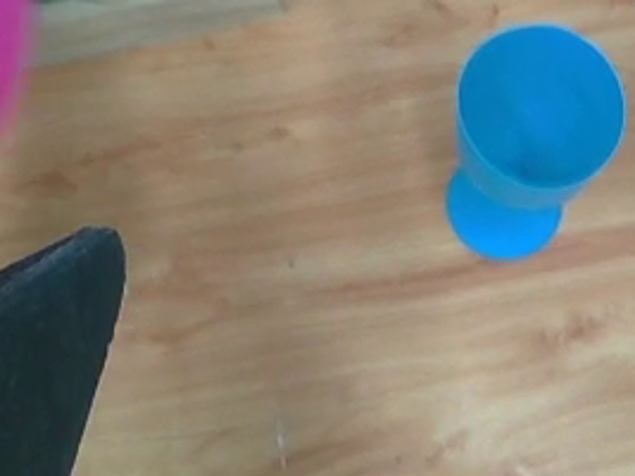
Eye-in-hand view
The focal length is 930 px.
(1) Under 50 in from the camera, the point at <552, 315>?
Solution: yes
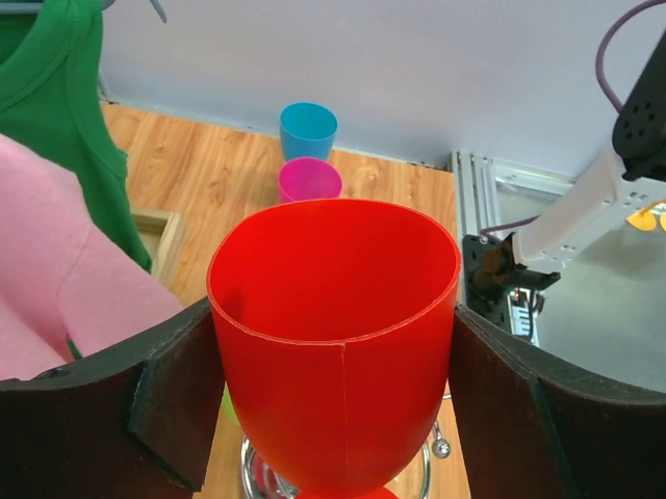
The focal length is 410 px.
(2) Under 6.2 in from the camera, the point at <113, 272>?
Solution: no
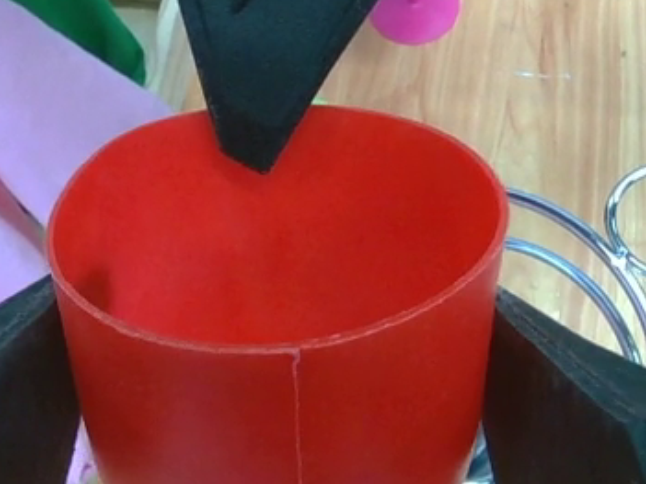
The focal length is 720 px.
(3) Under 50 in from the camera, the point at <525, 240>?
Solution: yes
